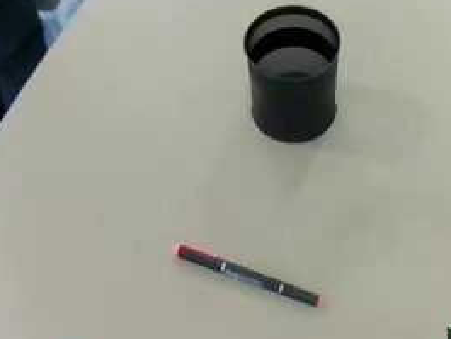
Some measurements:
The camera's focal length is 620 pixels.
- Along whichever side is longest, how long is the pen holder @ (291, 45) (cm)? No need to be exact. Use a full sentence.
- Along its longest axis, the pen holder @ (291, 45) measures 13 cm.
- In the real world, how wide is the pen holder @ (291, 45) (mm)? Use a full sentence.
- The real-world width of the pen holder @ (291, 45) is close to 72 mm.
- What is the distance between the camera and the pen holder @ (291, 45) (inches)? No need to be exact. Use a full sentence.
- Relative to the camera, the pen holder @ (291, 45) sits at a depth of 22 in.
